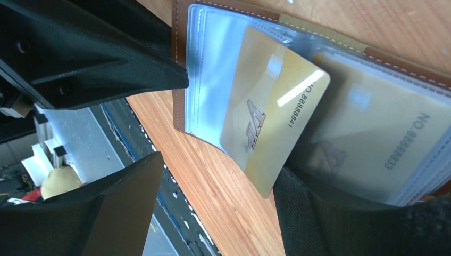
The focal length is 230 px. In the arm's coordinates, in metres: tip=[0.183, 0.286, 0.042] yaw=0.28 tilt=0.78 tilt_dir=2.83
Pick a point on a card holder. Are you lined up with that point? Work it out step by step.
Card holder: pixel (211, 23)
Where the gripper would land if lowered straight down: (224, 150)
Offset right in the image ≈ -0.008 m
Offset up in the image ≈ 0.078 m
Image right, in the arm's axes = (cos(yaw), sin(yaw)) = (cos(0.28), sin(0.28)) = (0.961, 0.276)
Image up, in the arm's axes = (-sin(yaw), cos(yaw)) = (-0.276, 0.961)
Move = offset right × image right + offset up × image up = -0.008 × (0.961, 0.276) + 0.078 × (-0.276, 0.961) = (-0.029, 0.073) m
Target = tip + move = (0.183, 0.286) + (-0.029, 0.073) = (0.154, 0.359) m
Length of the move = √((-0.029)² + 0.073²) = 0.079 m
Lined up (within 0.02 m)? 0.079 ≥ 0.02, so no
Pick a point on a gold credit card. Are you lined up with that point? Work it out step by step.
Gold credit card: pixel (281, 84)
Where the gripper would land if lowered straight down: (224, 150)
Offset right in the image ≈ 0.040 m
Offset up in the image ≈ 0.054 m
Image right, in the arm's axes = (cos(yaw), sin(yaw)) = (cos(0.28), sin(0.28)) = (0.961, 0.276)
Image up, in the arm's axes = (-sin(yaw), cos(yaw)) = (-0.276, 0.961)
Move = offset right × image right + offset up × image up = 0.040 × (0.961, 0.276) + 0.054 × (-0.276, 0.961) = (0.024, 0.063) m
Target = tip + move = (0.183, 0.286) + (0.024, 0.063) = (0.207, 0.349) m
Length of the move = √(0.024² + 0.063²) = 0.067 m
Lined up (within 0.02 m)? 0.067 ≥ 0.02, so no
